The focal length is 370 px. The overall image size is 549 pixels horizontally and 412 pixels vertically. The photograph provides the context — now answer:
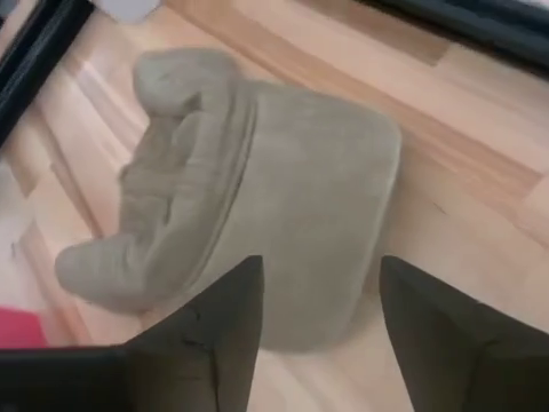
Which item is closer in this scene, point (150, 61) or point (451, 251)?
point (451, 251)

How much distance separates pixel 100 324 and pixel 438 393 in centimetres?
26.2

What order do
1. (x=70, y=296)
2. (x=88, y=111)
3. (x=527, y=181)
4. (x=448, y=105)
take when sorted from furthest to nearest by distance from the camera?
(x=88, y=111)
(x=70, y=296)
(x=448, y=105)
(x=527, y=181)

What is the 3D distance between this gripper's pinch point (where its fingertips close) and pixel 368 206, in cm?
6.9

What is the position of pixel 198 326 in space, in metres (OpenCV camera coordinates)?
(-0.013, 0.021, 0.064)

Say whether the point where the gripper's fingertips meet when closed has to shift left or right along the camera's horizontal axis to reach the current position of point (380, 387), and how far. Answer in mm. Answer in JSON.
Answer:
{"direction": "right", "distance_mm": 35}

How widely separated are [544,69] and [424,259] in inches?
4.20

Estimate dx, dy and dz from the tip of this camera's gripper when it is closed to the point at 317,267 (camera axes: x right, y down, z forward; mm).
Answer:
(5, 9, 65)

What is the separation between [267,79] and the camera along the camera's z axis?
25.6cm

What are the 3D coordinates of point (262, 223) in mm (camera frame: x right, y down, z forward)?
(-6, 9, 180)

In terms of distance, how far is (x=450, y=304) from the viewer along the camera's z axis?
73mm

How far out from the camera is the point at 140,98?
24.4 centimetres

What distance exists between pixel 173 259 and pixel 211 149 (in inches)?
2.32

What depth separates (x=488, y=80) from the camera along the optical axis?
0.182m

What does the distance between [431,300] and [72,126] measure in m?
0.377

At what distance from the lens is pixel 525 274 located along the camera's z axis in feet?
0.506

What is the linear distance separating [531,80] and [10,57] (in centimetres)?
50.2

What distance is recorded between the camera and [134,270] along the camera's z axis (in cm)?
19.8

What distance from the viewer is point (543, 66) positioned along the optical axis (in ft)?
0.553

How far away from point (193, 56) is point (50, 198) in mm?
210

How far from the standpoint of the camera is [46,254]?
1.080ft

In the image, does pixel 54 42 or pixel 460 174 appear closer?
pixel 460 174

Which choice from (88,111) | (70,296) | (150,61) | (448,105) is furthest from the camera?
(88,111)

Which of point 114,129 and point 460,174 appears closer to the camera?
point 460,174

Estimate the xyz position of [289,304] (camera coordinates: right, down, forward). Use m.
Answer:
(0.008, 0.048, 0.180)

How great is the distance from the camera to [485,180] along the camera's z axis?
0.563ft

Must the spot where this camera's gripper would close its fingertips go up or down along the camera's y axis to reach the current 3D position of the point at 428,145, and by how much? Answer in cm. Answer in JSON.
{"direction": "up", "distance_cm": 5.0}
